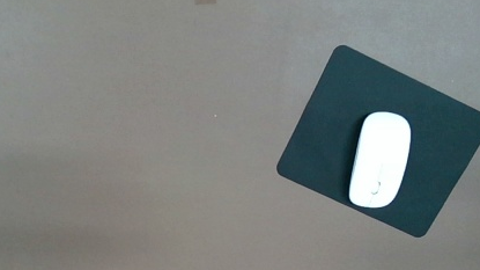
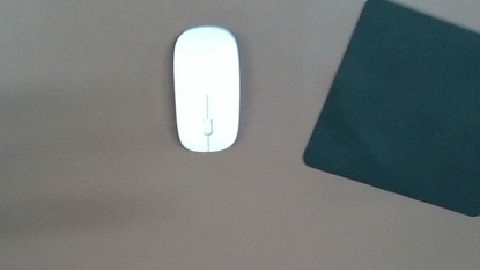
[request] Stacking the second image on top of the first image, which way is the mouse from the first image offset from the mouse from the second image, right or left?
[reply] right
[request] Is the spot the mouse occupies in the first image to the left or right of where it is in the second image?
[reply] right
